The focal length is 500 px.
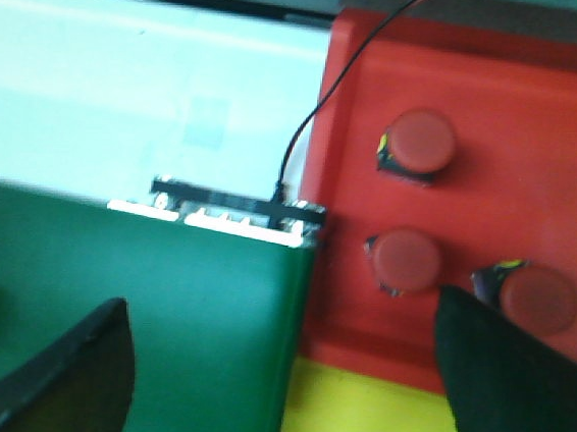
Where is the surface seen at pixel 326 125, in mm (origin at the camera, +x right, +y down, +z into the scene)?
(25, -60, 332)

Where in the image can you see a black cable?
(330, 91)

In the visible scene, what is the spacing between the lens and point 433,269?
10.75 inches

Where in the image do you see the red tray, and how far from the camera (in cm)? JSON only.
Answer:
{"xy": [526, 84], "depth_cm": 35.1}

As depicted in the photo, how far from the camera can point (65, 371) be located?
0.272 ft

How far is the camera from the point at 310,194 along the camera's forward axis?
0.330 metres

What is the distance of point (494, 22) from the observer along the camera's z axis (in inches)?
11.57

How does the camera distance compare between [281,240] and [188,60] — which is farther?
[188,60]

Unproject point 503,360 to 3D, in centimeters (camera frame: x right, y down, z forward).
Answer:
(3.6, 2.4, 8.6)

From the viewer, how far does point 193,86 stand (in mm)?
373

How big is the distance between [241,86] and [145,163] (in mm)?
92

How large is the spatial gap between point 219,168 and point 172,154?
37 mm

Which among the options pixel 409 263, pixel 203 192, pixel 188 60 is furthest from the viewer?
pixel 188 60

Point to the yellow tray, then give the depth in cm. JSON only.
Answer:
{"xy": [363, 414], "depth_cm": 34.2}

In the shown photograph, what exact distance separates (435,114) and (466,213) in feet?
0.305

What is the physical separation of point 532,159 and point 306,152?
0.503 ft

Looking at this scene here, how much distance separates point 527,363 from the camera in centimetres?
8.2

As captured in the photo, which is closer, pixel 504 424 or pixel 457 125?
pixel 504 424

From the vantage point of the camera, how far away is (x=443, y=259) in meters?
0.344

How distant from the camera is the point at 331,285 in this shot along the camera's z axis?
1.142 ft
